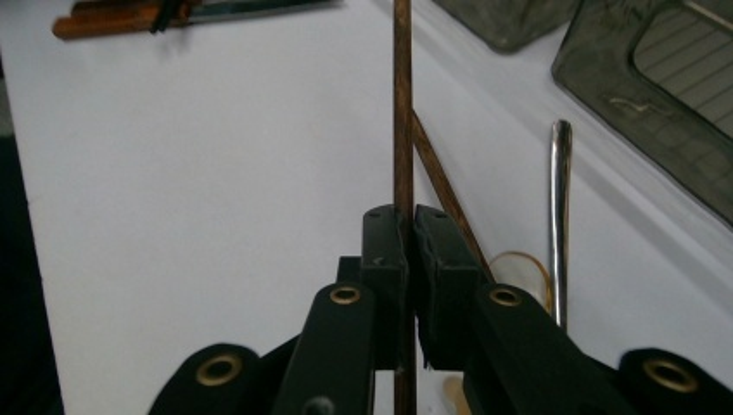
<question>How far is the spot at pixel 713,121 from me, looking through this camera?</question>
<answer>13.9 cm or so.</answer>
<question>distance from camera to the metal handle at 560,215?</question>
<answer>It's roughly 16.4 cm from the lens.</answer>
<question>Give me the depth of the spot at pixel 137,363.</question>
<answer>Depth: 15.4 cm.</answer>
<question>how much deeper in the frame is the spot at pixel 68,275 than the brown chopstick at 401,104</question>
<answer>6.0 cm, approximately.</answer>
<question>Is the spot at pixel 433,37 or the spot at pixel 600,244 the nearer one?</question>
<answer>The spot at pixel 600,244, it seems.</answer>
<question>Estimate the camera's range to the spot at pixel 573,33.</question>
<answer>The depth is 17.4 cm.</answer>
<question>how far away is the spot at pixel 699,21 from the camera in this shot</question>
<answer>Around 12.9 cm.</answer>
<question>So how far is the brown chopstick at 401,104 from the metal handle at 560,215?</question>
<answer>My estimate is 9.4 cm.</answer>
